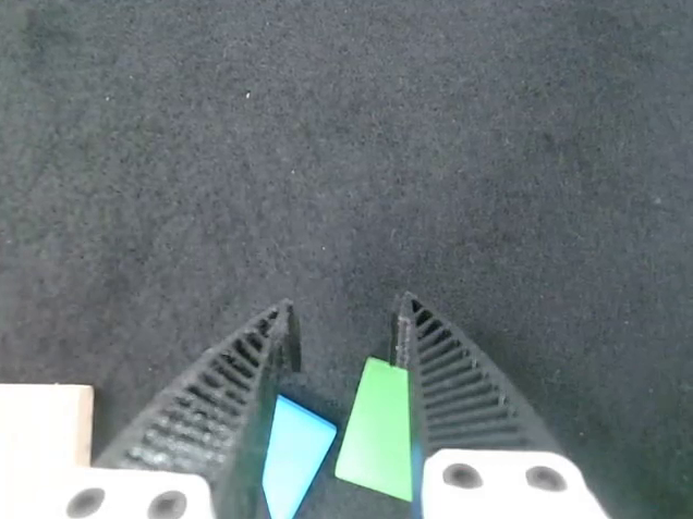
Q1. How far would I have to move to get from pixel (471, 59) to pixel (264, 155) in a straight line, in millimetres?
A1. Pixel (471, 59) and pixel (264, 155) are 77 mm apart.

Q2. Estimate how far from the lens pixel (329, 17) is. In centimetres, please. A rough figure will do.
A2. The camera sees pixel (329, 17) at a depth of 17 cm.

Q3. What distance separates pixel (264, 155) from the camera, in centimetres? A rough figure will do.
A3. Pixel (264, 155) sits 17 cm from the camera.

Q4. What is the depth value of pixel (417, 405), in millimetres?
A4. Along the camera's viewing axis, pixel (417, 405) is 95 mm out.

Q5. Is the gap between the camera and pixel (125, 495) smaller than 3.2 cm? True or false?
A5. False

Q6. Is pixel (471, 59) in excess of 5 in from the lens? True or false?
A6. True

